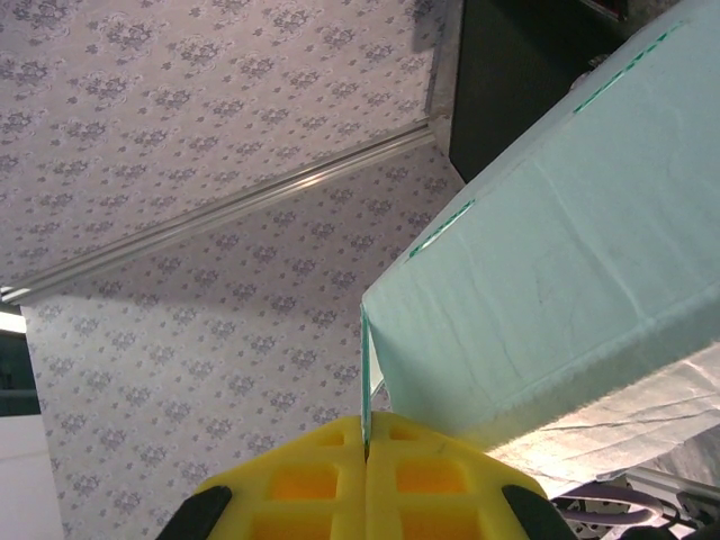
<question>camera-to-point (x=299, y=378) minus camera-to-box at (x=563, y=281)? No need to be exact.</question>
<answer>roughly 76 cm</answer>
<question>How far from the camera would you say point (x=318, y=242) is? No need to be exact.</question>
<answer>roughly 92 cm</answer>
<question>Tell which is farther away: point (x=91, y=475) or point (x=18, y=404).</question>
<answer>point (x=18, y=404)</answer>
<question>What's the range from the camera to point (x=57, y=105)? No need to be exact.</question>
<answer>roughly 57 cm</answer>
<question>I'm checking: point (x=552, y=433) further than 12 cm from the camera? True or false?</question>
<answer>false</answer>
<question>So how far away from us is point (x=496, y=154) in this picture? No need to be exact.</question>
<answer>roughly 54 cm</answer>
